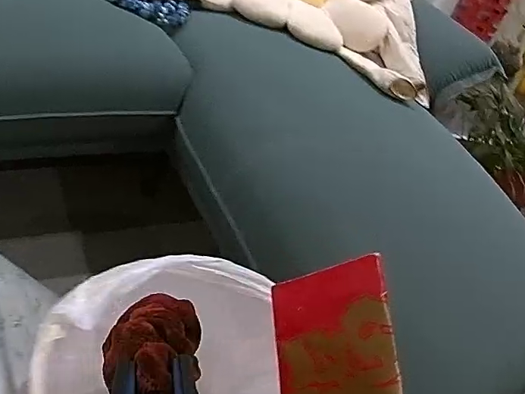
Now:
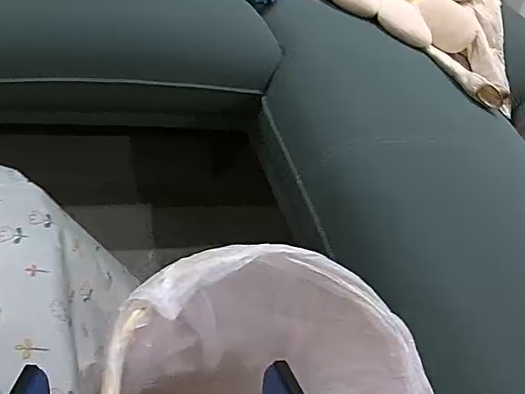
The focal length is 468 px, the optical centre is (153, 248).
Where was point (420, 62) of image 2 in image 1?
[332, 64]
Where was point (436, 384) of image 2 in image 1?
hidden
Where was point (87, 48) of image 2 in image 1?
[5, 87]
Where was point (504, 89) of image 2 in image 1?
[419, 80]
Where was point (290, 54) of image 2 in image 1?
[201, 72]
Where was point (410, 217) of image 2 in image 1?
[324, 215]
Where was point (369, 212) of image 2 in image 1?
[284, 215]
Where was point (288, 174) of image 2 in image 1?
[206, 188]
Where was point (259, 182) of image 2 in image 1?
[186, 198]
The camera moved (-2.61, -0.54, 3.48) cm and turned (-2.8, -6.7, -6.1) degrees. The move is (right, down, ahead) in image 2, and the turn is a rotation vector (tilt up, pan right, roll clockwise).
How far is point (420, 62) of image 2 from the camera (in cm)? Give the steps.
Match in image 1: (332, 64)
Lens distortion: too large to triangulate
Estimated depth ≈ 84.8 cm
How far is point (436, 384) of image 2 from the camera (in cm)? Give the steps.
Match in image 1: hidden, so can't triangulate
Estimated depth ≈ 44.9 cm
